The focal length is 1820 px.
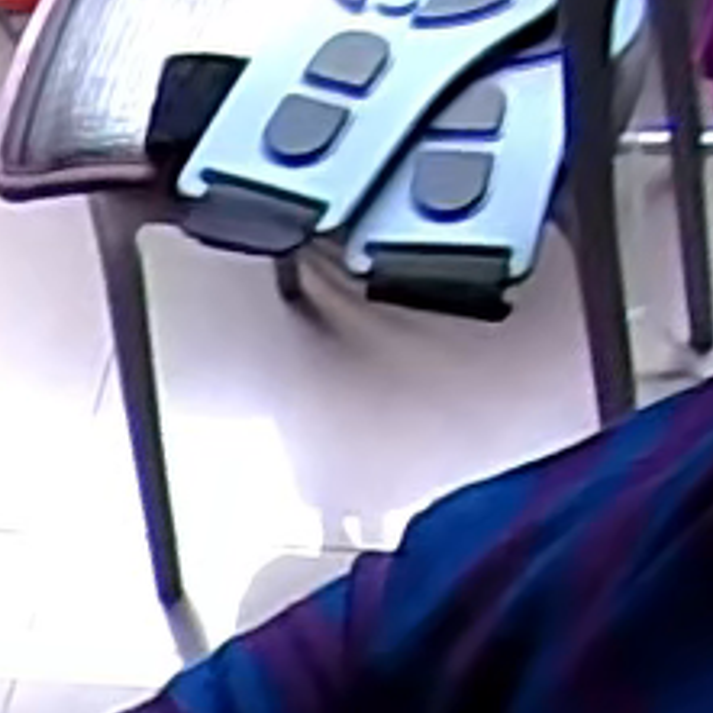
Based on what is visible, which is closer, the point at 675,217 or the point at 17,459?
the point at 17,459

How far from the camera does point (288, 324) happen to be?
1.703 metres

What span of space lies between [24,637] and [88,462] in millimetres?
163

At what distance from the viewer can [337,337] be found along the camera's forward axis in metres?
1.739

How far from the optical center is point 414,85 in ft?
3.667

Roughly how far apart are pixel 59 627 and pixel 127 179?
597 millimetres

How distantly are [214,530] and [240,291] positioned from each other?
19.09 inches

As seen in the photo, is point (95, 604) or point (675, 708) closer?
point (675, 708)

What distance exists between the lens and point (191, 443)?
6.390 feet

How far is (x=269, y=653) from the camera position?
0.483 m

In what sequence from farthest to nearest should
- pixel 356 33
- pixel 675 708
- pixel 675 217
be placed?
1. pixel 675 217
2. pixel 356 33
3. pixel 675 708

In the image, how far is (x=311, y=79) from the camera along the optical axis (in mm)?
1133

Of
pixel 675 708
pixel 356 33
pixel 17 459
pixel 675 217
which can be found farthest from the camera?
pixel 675 217

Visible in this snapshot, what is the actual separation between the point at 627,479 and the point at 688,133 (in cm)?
139.9

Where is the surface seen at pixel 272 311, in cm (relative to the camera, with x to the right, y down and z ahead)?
(-7.8, -4.2, 168.6)

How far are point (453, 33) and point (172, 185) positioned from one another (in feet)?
0.667

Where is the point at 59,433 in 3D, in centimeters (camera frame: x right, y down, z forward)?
(-26.9, 7.0, 164.2)

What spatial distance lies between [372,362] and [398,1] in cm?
65.6

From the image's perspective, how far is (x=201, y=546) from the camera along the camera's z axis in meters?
2.059

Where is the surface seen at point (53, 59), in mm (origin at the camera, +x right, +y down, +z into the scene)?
(-203, -199, 1210)

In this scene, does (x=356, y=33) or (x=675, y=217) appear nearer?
(x=356, y=33)

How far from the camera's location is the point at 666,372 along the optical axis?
1.640m

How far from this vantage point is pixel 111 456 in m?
1.617
